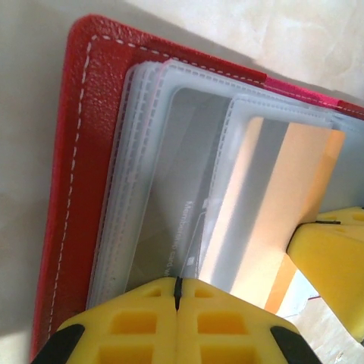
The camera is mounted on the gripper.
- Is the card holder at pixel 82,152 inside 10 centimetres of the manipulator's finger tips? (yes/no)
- Yes
